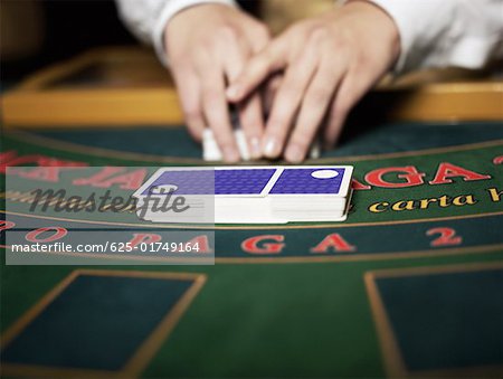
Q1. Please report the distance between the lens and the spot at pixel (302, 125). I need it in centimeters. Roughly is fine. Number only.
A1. 67

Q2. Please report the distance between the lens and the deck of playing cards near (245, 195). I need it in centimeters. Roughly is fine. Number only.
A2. 55

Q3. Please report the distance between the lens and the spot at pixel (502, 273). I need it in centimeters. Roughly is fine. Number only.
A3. 47

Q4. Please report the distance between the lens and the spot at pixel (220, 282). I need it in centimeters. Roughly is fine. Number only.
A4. 48

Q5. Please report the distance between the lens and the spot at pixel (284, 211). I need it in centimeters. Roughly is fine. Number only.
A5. 54

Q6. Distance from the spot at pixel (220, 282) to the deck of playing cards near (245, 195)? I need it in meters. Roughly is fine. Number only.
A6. 0.08

